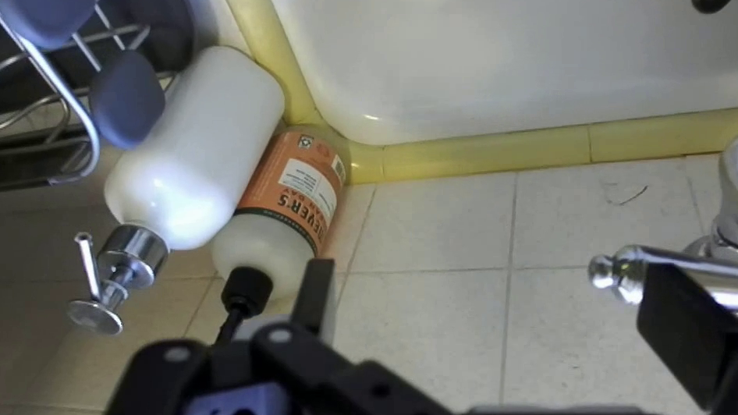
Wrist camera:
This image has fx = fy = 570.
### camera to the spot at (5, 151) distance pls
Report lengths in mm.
391 mm

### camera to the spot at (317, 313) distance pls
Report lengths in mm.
127 mm

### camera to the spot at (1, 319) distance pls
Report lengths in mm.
467 mm

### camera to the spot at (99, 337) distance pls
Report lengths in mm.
418 mm

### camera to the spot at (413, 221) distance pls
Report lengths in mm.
409 mm

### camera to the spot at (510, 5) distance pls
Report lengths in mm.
412 mm

